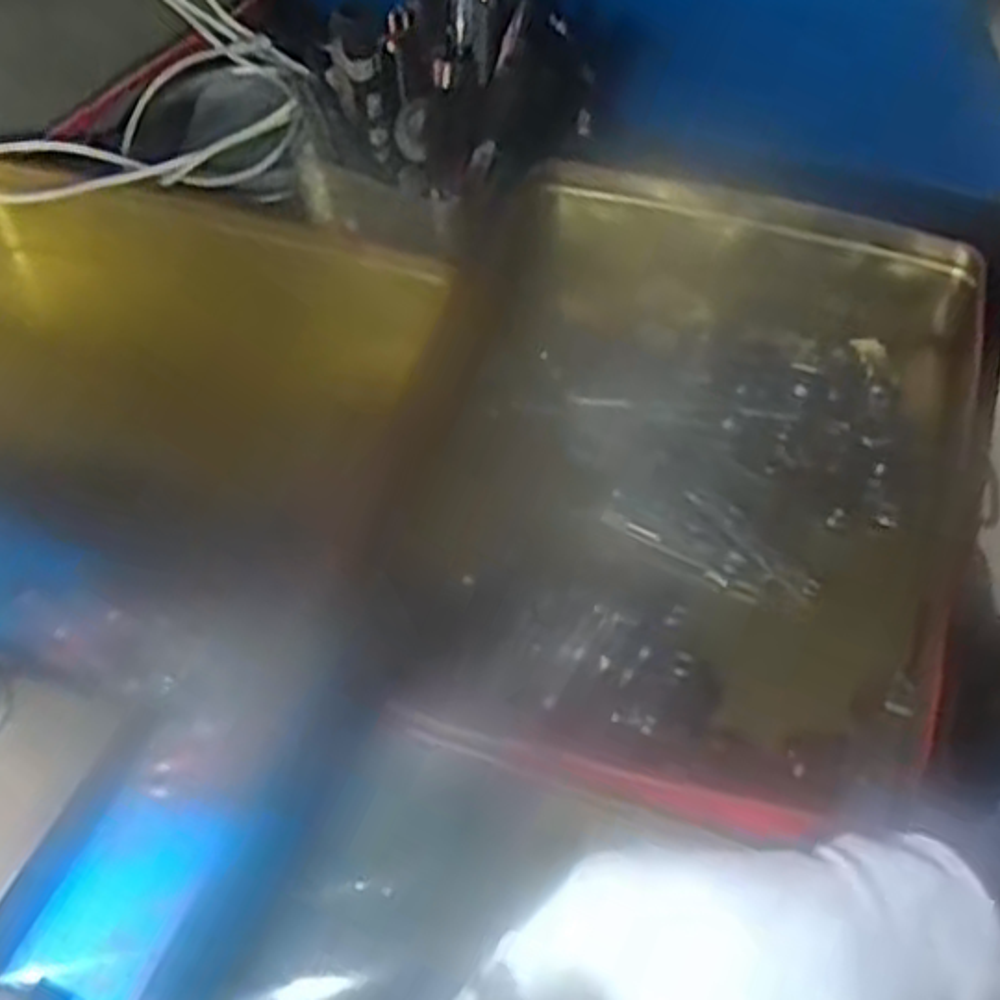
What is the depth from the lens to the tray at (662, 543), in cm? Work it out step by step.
Edges: (784, 197), (662, 809)
Real size across the line of sight ~ 26.9 cm
Size in pixels = sqrt((784 - 662)**2 + (809 - 197)**2) = 624 px
Focal length ~ 1180 px
Depth = focal length * real size / size in pixels = 1180 * 26.9 / 624 = 50.9 cm
